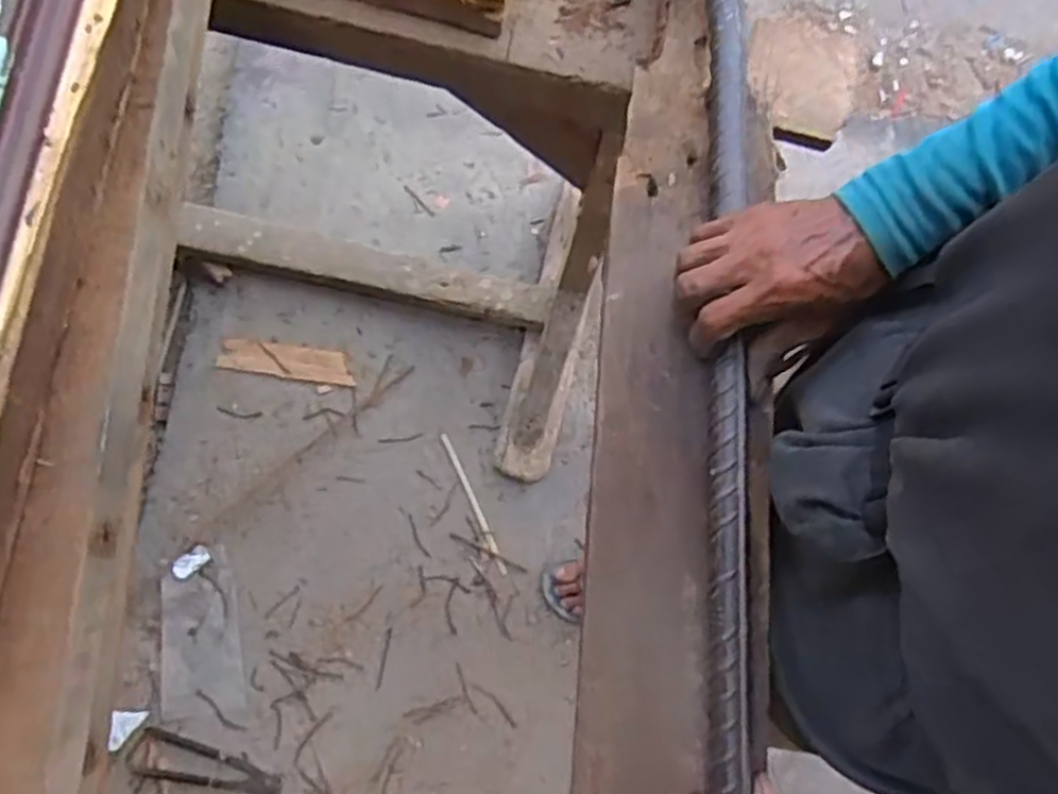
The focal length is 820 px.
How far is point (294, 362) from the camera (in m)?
1.373
